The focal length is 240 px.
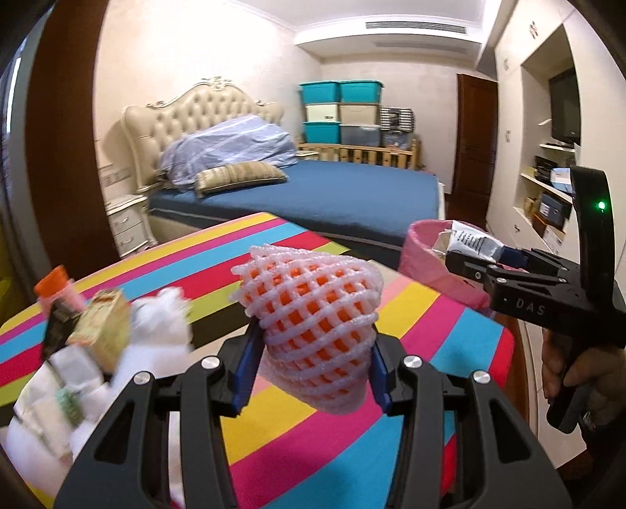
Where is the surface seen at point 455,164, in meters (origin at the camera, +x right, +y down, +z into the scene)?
(2.249, -1.453, 3.125)

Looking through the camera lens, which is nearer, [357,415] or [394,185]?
[357,415]

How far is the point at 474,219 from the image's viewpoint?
8.898ft

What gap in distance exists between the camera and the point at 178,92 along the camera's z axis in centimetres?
157.5

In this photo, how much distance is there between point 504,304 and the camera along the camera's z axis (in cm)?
11.7

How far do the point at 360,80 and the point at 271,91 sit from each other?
1.209 meters

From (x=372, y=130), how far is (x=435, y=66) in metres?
1.763

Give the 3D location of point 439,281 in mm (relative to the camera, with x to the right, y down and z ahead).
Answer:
(205, 40, 351)

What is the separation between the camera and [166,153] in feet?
4.745

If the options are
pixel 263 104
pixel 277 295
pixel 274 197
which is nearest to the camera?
pixel 277 295

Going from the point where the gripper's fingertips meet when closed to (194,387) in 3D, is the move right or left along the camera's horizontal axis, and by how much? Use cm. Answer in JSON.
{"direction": "left", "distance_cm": 3.6}

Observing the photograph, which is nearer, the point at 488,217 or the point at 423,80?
the point at 488,217

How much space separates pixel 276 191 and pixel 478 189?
335.6 cm

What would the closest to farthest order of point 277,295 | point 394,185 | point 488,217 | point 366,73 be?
point 277,295, point 394,185, point 488,217, point 366,73

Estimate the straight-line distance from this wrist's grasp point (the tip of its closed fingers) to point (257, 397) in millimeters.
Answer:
114

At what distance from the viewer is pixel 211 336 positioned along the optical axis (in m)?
0.244

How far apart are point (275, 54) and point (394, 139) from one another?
207.7 cm

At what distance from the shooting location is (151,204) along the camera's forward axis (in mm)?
1613

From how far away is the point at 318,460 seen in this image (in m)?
0.132

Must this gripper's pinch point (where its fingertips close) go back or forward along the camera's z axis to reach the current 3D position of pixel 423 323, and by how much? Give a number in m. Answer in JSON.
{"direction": "forward", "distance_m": 0.126}

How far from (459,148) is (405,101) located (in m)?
1.158

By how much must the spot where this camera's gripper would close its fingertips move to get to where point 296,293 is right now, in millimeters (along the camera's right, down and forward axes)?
(-6, -20, -36)

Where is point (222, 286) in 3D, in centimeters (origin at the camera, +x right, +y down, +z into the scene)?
(-12.9, 4.3, 32.6)

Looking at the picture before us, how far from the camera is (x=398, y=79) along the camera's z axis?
9.747ft

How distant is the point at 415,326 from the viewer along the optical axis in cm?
25.4

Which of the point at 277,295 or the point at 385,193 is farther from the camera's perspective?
the point at 385,193

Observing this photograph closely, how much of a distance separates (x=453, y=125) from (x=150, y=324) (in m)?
4.197
